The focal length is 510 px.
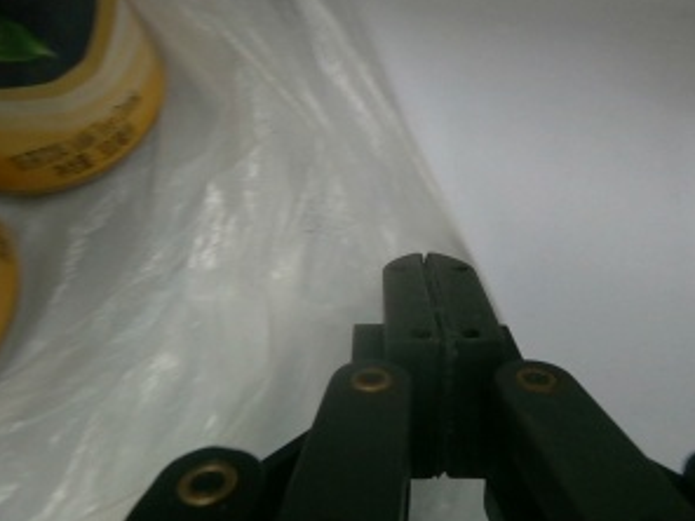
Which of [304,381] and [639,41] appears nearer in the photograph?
[304,381]

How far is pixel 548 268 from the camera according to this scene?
12.1cm

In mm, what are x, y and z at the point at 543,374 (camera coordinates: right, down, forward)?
(28, 16, 72)

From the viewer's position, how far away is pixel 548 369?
7.2 centimetres

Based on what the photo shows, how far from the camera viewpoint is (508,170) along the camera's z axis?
13.4cm

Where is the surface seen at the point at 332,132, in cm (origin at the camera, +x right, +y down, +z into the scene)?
(-0.4, -3.5, 14.1)

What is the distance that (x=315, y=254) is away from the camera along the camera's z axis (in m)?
0.13

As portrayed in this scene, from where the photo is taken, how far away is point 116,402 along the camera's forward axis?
0.360 ft

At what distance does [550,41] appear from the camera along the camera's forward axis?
0.15 metres

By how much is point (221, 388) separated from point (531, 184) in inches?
3.60

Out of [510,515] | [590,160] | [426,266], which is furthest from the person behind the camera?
[590,160]

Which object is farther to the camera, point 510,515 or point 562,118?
point 562,118

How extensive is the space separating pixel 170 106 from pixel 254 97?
0.02 metres

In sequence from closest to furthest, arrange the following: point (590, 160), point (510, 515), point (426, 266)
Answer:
point (510, 515), point (426, 266), point (590, 160)

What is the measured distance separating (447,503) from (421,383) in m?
0.02

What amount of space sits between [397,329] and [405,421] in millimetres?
20

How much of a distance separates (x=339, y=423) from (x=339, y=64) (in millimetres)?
117

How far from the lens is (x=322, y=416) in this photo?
0.213 feet

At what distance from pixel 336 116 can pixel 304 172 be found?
2.1 centimetres

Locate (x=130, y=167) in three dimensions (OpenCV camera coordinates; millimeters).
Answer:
(-55, -24, 134)

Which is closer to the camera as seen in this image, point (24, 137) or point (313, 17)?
point (24, 137)

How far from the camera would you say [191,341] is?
4.57 inches

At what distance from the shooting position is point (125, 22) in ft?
0.40
